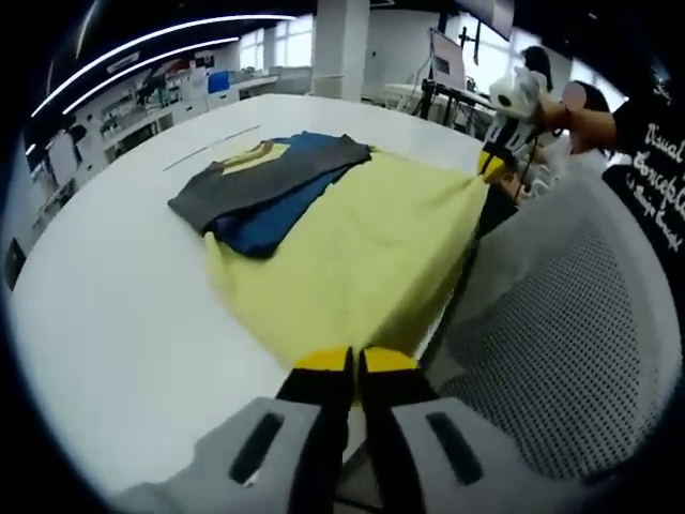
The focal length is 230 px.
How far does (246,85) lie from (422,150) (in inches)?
114.15

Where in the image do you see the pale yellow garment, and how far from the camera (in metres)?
[353,257], 0.188 metres

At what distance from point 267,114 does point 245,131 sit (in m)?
0.19

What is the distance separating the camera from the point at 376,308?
14.5cm

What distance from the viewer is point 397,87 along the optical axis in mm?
1832

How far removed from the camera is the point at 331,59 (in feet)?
10.59

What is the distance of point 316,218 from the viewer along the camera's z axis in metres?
0.24

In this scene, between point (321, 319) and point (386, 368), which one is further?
point (321, 319)

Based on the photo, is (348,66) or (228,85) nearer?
(228,85)

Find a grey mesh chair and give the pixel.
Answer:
(567, 353)

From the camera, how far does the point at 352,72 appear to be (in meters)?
3.49

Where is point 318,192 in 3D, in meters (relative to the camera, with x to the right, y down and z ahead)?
(-0.043, -0.075, 0.278)

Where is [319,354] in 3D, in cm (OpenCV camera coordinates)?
(-1.6, 5.1, 10.2)

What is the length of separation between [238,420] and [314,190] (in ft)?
0.88

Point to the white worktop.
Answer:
[95, 320]

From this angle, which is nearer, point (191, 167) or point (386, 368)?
point (386, 368)

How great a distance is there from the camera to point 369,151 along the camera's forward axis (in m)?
0.37

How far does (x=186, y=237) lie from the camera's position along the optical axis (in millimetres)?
221

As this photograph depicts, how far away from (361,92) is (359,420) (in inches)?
210.91

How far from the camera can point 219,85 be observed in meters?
1.69
